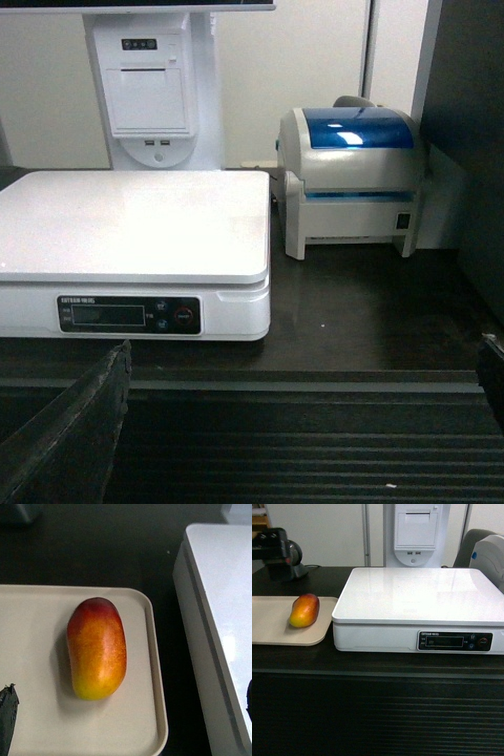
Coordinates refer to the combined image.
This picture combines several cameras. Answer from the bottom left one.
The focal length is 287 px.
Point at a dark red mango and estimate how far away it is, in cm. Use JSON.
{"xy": [96, 648], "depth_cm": 26.8}
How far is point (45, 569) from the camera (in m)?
0.425
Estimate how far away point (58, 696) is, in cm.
29.0
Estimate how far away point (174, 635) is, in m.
0.347
